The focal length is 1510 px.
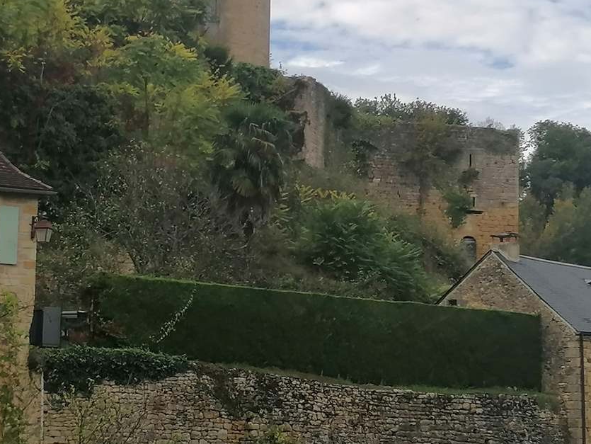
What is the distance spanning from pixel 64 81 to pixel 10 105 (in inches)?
91.6

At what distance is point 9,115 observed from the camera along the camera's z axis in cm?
3081

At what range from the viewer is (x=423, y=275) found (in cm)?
3685

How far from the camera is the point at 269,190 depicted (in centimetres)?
3352

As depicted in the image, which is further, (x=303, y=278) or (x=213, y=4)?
(x=213, y=4)

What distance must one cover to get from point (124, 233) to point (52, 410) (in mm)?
7429

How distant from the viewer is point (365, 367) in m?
26.9

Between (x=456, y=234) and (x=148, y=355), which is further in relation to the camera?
(x=456, y=234)

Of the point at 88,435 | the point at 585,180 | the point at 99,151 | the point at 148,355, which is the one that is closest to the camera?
the point at 88,435

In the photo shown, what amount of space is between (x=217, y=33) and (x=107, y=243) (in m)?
22.4

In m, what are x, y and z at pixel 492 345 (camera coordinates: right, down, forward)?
(3.73, 2.35, 29.15)

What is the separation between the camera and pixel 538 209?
61.1 meters

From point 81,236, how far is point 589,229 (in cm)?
3078

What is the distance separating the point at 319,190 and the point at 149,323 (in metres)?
18.1

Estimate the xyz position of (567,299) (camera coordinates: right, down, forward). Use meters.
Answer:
(5.52, 1.56, 31.30)

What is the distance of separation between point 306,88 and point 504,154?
8965 mm

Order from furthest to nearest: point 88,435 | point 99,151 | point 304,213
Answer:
point 304,213 → point 99,151 → point 88,435

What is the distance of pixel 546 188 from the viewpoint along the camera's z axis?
2788 inches

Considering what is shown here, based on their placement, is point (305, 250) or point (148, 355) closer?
point (148, 355)

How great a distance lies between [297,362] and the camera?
2587 centimetres

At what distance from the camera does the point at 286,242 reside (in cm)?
3450

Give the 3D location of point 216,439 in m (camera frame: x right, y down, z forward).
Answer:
(-1.23, 3.39, 23.76)

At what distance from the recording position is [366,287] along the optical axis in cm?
3342
